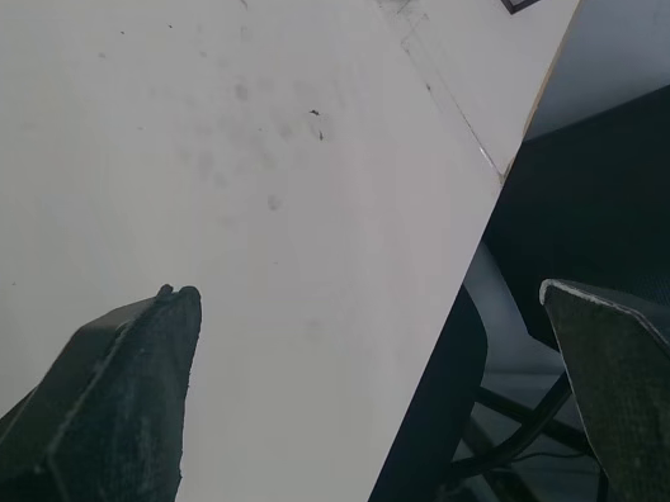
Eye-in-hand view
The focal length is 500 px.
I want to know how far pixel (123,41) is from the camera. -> Its depth is about 200 mm.
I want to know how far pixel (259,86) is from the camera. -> Its depth is about 248 mm.
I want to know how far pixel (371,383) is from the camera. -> Its depth is about 268 mm.
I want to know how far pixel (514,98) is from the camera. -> Its depth is about 480 mm.
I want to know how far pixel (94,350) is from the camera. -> Its depth is about 67 mm.
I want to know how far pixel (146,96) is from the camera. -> Its depth is about 202 mm.
